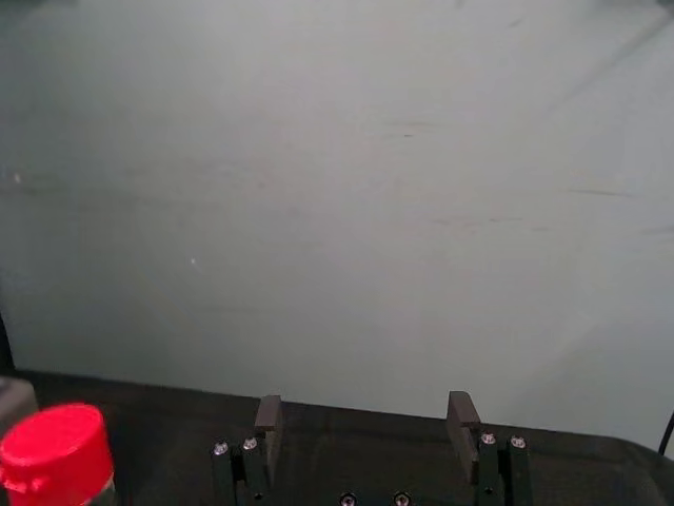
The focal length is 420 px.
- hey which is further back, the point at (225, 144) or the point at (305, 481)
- The point at (225, 144).
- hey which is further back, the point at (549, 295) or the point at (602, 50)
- The point at (549, 295).
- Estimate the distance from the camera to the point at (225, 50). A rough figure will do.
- 0.62 meters.
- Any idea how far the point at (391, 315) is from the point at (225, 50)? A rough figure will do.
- 0.50 meters.
